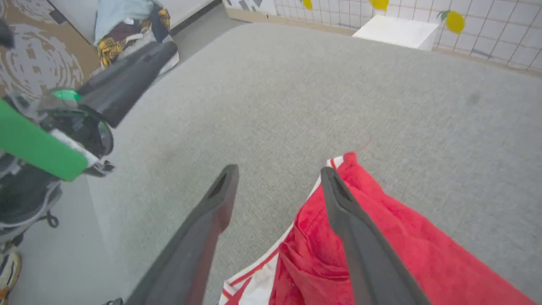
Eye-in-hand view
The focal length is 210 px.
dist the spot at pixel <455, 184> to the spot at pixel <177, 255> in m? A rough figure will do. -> Close to 0.21m.
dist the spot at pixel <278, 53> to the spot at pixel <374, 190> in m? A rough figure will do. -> Close to 0.28m.
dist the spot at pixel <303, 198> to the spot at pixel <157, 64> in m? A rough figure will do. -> Close to 0.17m.
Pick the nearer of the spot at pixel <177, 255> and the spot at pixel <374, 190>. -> The spot at pixel <177, 255> is closer to the camera.
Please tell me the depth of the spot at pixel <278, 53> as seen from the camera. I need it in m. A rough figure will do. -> 0.36m or so.
